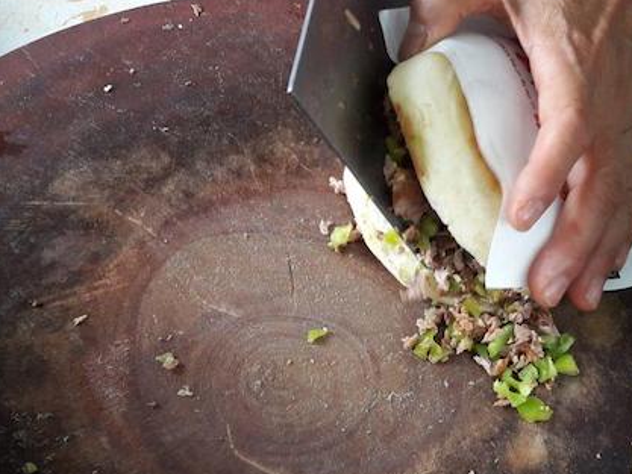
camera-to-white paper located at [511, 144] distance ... 60.9 centimetres
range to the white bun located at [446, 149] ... 60.4 centimetres
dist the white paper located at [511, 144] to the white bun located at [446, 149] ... 2.8 centimetres
